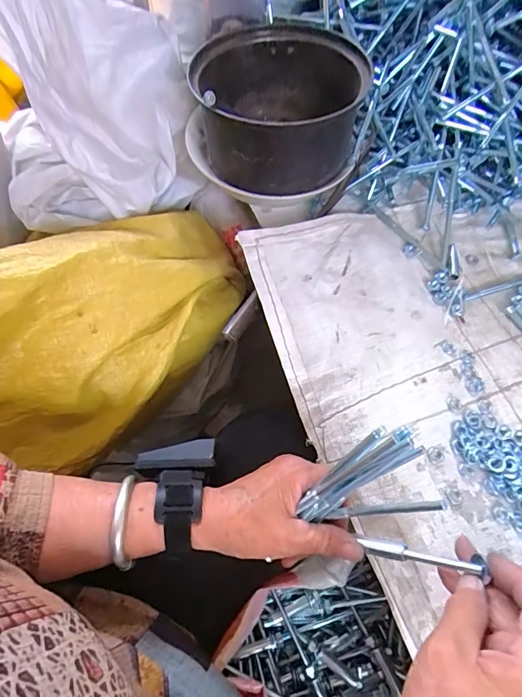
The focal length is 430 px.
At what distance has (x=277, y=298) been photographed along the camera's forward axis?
41.5 centimetres

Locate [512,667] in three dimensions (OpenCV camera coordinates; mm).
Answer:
(123, 156, 209)

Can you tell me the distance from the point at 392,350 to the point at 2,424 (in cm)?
38.3

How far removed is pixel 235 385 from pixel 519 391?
365mm

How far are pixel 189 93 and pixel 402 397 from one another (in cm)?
39.2

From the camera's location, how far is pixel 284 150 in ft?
1.238

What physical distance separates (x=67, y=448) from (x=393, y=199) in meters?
0.460

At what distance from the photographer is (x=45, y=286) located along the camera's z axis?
1.243 feet

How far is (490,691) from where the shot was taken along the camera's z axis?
20.8cm

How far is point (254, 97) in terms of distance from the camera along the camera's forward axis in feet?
1.583

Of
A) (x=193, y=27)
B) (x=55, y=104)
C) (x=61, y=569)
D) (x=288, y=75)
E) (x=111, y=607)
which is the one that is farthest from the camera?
(x=193, y=27)

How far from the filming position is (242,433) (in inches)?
25.21

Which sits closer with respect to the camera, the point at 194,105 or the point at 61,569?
the point at 61,569

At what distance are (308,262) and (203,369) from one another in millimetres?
215

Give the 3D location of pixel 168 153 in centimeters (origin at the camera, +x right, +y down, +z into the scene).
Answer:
(-11.2, -23.6, 51.5)

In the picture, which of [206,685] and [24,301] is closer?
[206,685]

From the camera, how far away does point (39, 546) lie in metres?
0.291

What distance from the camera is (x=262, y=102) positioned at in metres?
0.494

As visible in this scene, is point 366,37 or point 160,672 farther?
point 366,37

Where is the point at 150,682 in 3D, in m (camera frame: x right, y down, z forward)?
(-0.077, 0.231, 0.294)

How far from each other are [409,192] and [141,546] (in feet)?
1.538

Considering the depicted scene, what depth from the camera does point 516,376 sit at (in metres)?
0.407

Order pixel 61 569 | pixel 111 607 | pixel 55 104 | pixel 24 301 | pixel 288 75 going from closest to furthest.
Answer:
1. pixel 61 569
2. pixel 111 607
3. pixel 24 301
4. pixel 55 104
5. pixel 288 75
